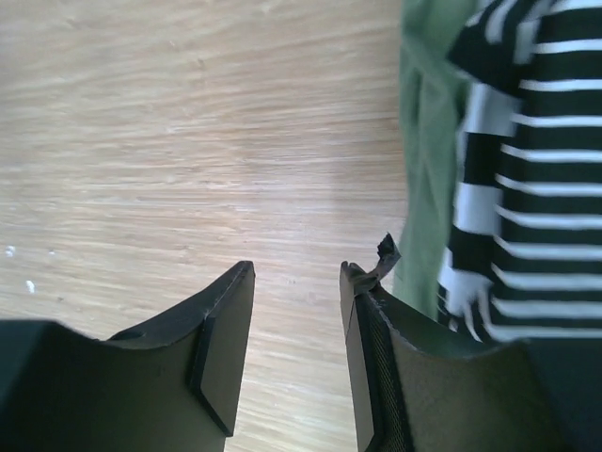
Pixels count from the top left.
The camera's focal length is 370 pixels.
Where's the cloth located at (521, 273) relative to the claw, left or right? Right.
